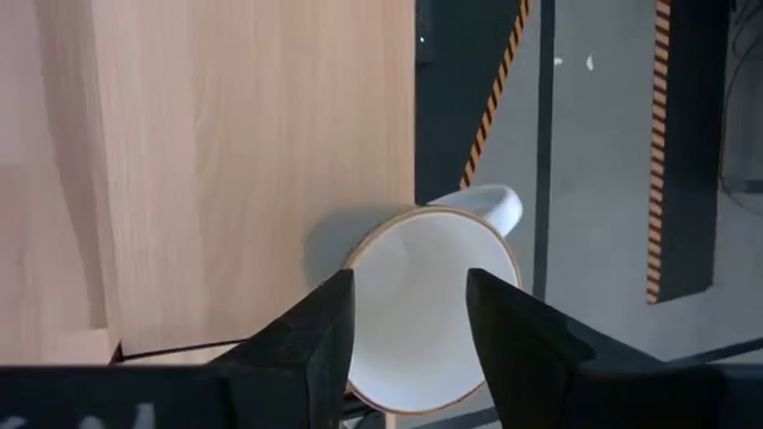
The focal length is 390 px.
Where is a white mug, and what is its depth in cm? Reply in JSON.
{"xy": [414, 367], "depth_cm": 18.2}
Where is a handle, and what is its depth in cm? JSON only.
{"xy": [491, 201], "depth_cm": 21.0}
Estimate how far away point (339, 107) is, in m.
0.264
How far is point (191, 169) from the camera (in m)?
0.235
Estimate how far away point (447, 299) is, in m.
0.186
